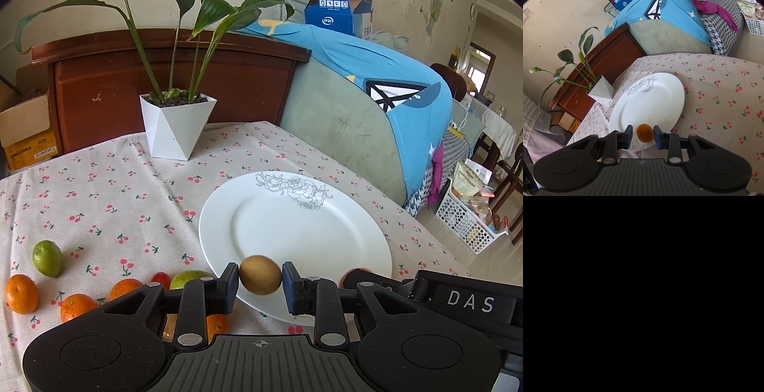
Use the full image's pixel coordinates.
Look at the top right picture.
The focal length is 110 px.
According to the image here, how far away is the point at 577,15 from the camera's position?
0.544 m

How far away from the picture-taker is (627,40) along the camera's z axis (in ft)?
1.485

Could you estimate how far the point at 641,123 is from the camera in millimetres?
231

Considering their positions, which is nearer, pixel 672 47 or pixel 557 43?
pixel 672 47

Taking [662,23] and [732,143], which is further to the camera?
[662,23]

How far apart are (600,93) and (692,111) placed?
1.018 ft

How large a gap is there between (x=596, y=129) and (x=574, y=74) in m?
0.229

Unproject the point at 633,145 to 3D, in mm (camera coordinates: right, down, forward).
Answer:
(-15, 81, 197)

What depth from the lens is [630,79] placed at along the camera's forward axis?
0.417 meters

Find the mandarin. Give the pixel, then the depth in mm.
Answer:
[644,132], 135 mm

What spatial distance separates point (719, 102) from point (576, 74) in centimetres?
45.5

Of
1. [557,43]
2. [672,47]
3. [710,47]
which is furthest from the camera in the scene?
[557,43]

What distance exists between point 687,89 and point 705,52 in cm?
18.2

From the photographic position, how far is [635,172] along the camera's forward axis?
0.048 m

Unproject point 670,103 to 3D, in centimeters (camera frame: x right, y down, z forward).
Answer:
(5.5, 0.4, 21.1)

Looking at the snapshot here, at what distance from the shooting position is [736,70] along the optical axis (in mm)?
156

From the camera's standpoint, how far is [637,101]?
0.287 meters

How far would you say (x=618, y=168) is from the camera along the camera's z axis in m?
0.050
